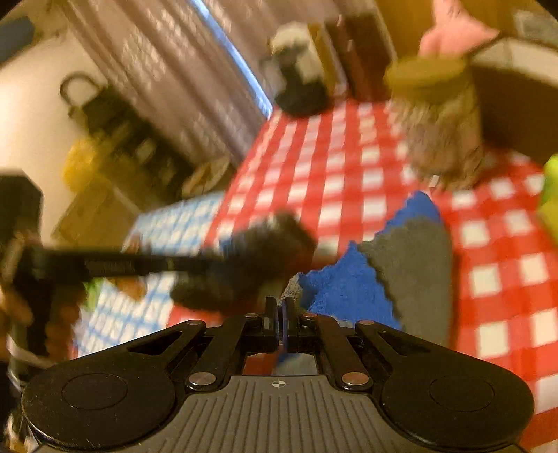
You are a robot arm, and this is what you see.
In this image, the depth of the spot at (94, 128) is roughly 143.4 centimeters.
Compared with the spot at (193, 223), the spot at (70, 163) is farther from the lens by 20.0 centimeters.
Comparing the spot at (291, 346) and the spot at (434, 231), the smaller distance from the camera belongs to the spot at (291, 346).
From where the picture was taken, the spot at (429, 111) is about 19.0 centimeters away.
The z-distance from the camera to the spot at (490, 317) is 15.4 centimeters.
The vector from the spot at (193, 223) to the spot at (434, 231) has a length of 97.5 centimeters.
